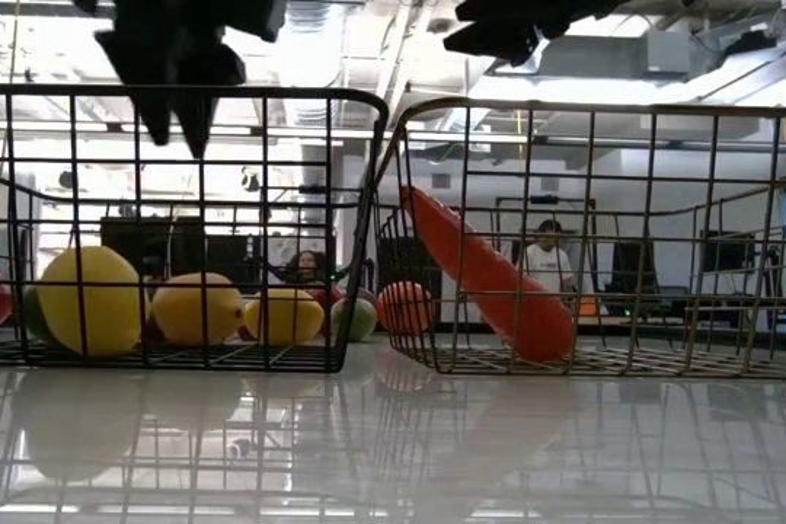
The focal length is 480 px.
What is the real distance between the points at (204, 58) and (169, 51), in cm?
10.8
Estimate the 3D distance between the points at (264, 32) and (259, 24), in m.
0.018
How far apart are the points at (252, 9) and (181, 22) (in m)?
0.051
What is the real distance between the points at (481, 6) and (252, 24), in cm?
18.4
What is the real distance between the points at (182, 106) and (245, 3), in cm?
10.9
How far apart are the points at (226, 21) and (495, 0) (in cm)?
21.5
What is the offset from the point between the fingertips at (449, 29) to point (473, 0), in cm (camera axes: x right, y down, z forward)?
1.0, -0.4, -4.0
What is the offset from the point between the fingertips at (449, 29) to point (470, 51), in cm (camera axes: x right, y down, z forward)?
2.9, 0.5, 3.2
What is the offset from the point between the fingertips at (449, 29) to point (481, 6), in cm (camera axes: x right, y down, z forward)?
1.5, 0.1, -4.1
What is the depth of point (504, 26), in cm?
45.8
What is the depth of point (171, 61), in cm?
31.9
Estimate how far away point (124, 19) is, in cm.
30.1
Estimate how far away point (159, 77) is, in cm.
32.4
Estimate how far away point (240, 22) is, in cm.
36.3
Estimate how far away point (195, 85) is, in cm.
40.7
